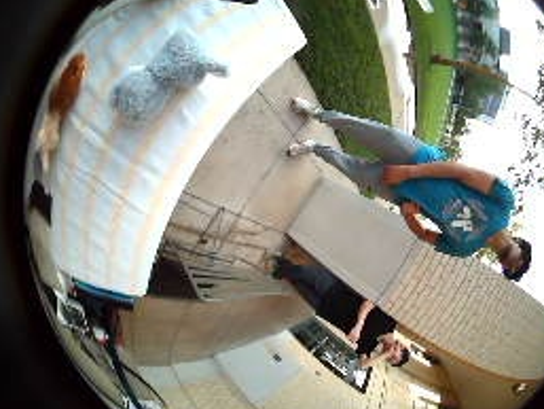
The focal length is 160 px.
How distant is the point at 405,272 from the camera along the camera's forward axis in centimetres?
92.9

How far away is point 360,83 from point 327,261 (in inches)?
78.84

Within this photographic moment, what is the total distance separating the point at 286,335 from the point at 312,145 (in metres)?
4.960

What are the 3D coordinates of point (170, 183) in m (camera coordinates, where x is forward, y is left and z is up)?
(0.274, 0.188, 0.035)

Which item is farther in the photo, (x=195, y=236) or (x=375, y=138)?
(x=195, y=236)

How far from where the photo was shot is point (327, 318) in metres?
1.236

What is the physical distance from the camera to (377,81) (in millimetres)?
1420

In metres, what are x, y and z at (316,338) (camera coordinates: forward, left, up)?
(4.327, -1.210, -4.588)

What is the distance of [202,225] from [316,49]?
1653 millimetres

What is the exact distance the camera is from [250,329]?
2506 mm

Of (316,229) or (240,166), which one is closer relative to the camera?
(240,166)

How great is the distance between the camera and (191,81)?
0.170m

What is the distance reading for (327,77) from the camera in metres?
1.093

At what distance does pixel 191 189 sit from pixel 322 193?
1.271m

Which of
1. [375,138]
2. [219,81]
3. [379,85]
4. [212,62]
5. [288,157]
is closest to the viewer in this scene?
[212,62]

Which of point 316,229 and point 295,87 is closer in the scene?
point 295,87

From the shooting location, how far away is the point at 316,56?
93.8cm

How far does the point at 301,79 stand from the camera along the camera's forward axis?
1.027m

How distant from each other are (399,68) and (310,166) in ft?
7.626

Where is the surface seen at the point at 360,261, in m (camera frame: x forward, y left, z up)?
(1.211, -0.754, -0.522)

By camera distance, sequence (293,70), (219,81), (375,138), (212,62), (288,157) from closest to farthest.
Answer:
(212,62) → (219,81) → (375,138) → (293,70) → (288,157)

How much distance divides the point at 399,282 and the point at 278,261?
1.242 metres

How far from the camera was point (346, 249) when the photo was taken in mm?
1339
